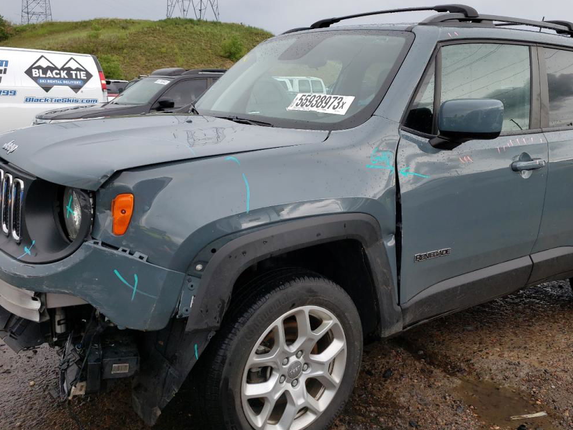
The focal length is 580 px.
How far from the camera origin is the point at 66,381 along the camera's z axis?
228cm

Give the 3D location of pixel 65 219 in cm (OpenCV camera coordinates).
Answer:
(-88, 1, 235)

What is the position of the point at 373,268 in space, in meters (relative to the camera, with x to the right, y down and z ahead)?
(0.39, 0.24, 2.56)

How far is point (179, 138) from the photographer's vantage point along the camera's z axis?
8.22 ft

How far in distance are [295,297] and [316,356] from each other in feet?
1.14

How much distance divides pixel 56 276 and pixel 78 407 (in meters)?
1.15

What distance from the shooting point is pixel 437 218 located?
2750mm

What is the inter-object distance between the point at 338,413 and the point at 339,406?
0.13 ft

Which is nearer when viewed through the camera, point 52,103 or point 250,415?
point 250,415

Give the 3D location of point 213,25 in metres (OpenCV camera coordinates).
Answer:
(-8.26, -21.51, 65.30)

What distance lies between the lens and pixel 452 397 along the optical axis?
3.09 m

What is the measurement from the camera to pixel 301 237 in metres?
2.31

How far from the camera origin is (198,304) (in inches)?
82.8

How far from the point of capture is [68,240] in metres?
2.29

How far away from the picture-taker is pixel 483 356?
3.54m

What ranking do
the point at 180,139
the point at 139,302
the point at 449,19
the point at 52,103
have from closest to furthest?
the point at 139,302 < the point at 180,139 < the point at 449,19 < the point at 52,103

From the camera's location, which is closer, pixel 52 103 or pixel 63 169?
pixel 63 169

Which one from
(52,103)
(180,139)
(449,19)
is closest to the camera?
(180,139)

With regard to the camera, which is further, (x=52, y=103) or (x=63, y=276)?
(x=52, y=103)

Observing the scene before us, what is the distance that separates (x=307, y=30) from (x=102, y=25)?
206 feet

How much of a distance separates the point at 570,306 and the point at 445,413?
2.06 meters

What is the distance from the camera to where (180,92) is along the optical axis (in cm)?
999

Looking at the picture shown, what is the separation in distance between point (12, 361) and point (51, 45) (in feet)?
179
